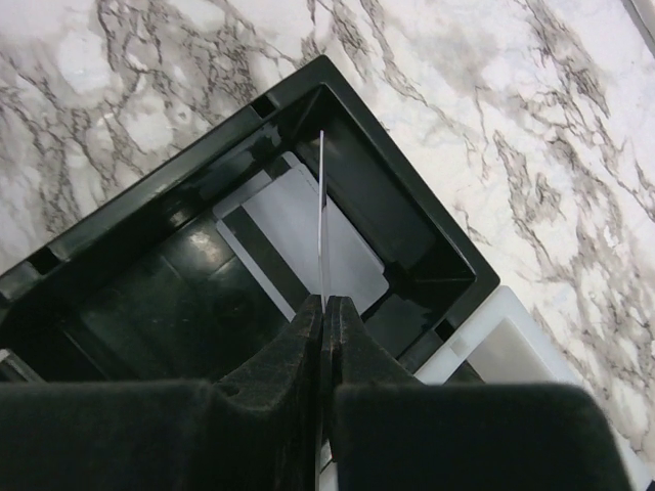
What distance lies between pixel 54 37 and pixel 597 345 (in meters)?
0.365

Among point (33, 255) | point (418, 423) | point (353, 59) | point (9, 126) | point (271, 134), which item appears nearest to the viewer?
point (418, 423)

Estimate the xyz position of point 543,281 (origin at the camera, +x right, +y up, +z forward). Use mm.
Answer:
(142, -24, 283)

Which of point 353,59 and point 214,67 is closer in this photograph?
point 214,67

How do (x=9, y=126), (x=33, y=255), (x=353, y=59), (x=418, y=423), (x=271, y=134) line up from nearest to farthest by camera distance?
(x=418, y=423), (x=33, y=255), (x=271, y=134), (x=9, y=126), (x=353, y=59)

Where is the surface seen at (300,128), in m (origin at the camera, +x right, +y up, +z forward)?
(-0.013, 0.055, 0.210)

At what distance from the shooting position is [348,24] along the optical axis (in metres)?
0.264

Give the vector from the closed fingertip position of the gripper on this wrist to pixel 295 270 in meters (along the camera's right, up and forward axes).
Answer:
(-0.017, 0.006, 0.087)

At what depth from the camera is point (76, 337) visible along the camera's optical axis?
8.10 inches

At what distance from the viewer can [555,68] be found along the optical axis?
302mm

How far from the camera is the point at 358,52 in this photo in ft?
0.867

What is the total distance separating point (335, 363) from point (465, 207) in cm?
20.8

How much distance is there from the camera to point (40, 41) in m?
0.221

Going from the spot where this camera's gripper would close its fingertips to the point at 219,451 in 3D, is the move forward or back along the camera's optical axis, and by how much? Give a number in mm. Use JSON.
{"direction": "back", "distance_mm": 112}

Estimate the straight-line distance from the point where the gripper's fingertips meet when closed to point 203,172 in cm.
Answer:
6.6

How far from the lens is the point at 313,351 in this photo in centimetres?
9.6

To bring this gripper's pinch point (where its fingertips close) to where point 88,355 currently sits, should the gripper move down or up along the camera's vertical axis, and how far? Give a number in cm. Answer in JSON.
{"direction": "down", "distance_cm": 3.1}

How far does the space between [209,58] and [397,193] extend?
133 mm

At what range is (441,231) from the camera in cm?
18.1

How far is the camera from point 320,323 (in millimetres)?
115

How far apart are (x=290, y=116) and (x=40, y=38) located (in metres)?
0.140

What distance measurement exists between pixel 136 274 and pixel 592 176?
297 millimetres

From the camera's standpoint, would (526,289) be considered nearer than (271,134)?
No

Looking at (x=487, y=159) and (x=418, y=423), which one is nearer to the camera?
(x=418, y=423)

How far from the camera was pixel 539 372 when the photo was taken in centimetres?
19.3

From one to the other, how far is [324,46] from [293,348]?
214 millimetres

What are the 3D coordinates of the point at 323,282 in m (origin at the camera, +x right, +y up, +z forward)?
(-0.002, -0.019, 0.232)
